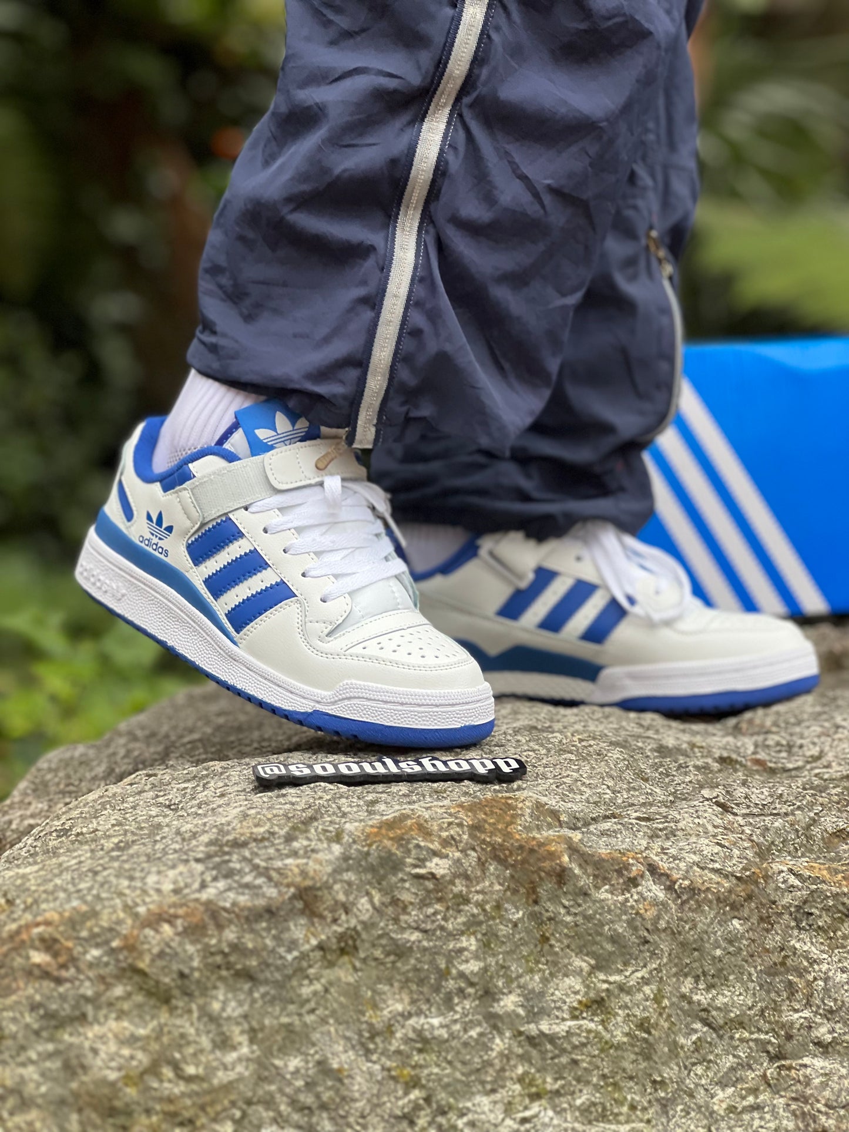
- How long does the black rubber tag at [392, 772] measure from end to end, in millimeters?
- 159 mm.
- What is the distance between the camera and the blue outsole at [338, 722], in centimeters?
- 98.1 cm.
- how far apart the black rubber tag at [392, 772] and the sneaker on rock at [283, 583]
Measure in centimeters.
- 13.9 cm.
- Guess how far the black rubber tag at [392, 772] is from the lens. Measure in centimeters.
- 95.0 cm.
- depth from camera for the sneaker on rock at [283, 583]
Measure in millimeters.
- 1003 mm.
